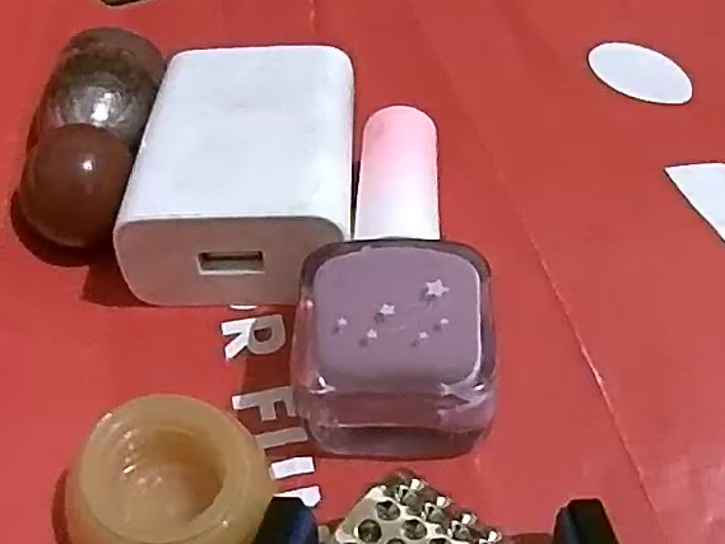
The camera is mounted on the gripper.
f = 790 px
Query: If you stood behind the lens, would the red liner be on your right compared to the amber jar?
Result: yes
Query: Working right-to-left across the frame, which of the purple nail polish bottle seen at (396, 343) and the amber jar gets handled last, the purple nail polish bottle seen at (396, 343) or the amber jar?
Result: the amber jar
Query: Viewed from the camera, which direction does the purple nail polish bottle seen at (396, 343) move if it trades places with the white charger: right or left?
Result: left
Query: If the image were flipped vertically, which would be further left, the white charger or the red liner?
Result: the white charger
